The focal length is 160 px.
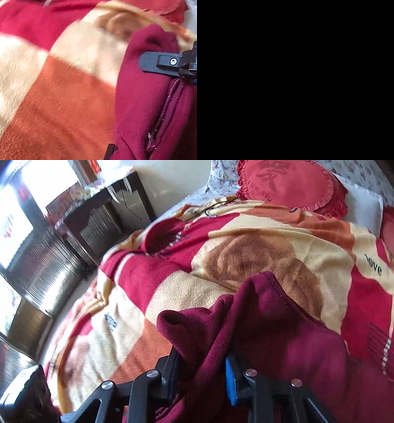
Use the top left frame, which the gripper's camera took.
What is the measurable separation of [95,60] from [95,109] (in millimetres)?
55

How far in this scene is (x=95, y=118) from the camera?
0.522 feet

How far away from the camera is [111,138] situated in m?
0.154

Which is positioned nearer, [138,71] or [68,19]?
[138,71]

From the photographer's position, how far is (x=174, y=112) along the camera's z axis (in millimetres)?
91

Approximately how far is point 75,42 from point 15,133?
11.6 cm

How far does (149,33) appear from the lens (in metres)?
0.130

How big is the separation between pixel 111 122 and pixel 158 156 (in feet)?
0.290

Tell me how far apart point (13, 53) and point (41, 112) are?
79 mm

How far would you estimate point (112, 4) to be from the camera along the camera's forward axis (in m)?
0.285

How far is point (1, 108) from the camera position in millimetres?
131

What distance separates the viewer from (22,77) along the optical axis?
0.159 meters

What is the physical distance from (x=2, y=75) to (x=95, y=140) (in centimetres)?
12.0

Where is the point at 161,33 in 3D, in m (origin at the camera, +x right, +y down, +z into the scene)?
(0.054, -0.043, 0.131)

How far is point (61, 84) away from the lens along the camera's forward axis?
16.7 centimetres

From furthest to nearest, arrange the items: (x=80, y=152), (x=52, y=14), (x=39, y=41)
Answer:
(x=52, y=14)
(x=39, y=41)
(x=80, y=152)

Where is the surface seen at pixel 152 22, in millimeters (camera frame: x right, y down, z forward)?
(106, -126, 308)

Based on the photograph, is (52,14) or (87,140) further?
(52,14)

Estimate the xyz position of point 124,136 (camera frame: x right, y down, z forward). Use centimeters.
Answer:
(1.5, 3.4, 9.2)

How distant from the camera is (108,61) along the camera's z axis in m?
0.184

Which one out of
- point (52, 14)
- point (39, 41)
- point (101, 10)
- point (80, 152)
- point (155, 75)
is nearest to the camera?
point (155, 75)

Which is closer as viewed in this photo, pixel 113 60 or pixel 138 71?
pixel 138 71

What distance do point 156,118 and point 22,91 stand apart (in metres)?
0.129
